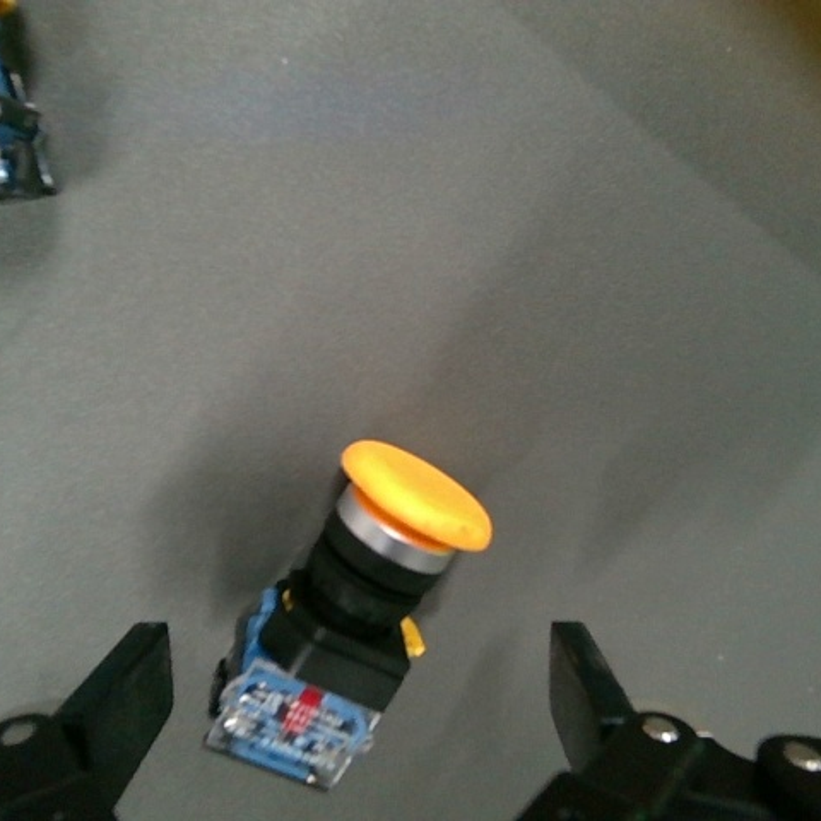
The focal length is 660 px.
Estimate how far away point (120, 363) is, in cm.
15.2
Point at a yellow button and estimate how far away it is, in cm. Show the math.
Position in the image: (404, 491)
Edges: (342, 454), (488, 543)
Size in the image = sqrt((488 - 342)^2 + (543 - 454)^2) = 171 px
Real size ≈ 3.8 cm
Distance from the camera = focal length * real size / size in the image = 660 * 3.8 / 171 = 14.7 cm
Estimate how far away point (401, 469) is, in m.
0.150
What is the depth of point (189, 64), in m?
0.142
